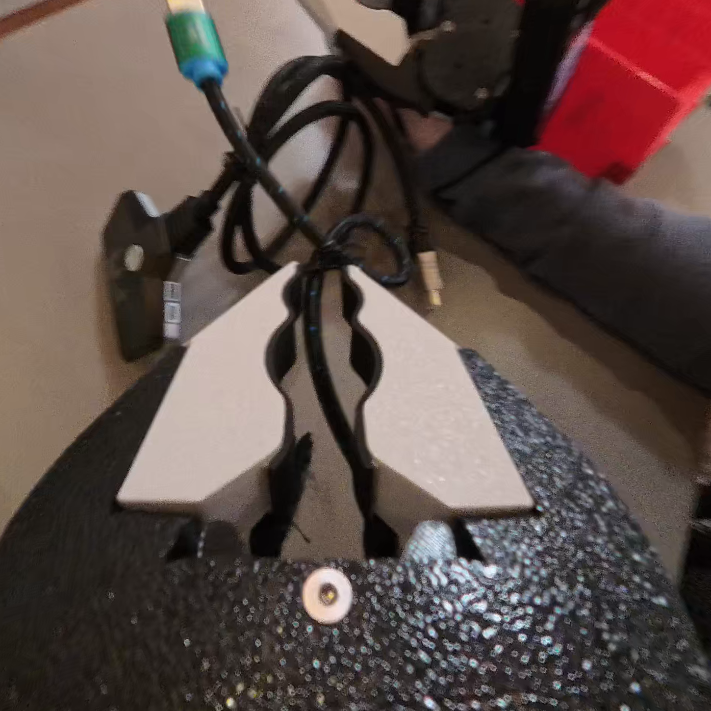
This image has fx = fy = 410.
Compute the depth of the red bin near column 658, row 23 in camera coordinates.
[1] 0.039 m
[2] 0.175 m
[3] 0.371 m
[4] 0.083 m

3

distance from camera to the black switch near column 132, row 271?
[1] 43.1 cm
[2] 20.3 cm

2

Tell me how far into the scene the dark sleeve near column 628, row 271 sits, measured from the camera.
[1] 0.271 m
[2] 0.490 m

1

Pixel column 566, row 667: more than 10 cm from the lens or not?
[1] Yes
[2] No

2

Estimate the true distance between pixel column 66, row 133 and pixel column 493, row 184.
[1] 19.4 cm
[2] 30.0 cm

2

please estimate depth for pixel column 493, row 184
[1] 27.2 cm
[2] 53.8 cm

1

